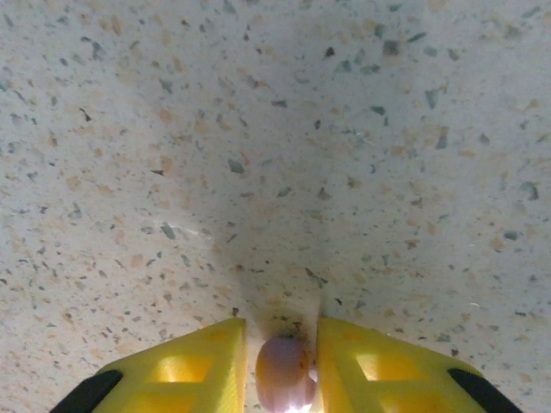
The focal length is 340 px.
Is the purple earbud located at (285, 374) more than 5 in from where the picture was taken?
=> No
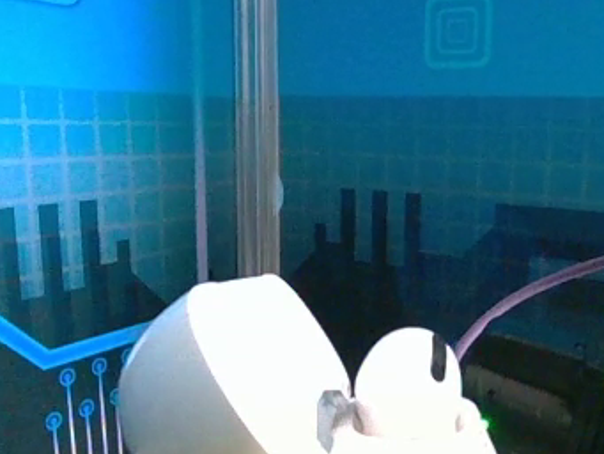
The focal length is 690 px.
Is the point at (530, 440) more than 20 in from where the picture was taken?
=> No
